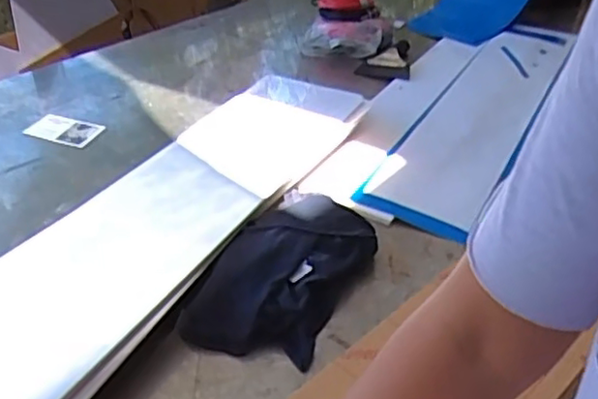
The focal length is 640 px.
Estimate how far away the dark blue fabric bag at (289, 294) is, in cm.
87.0
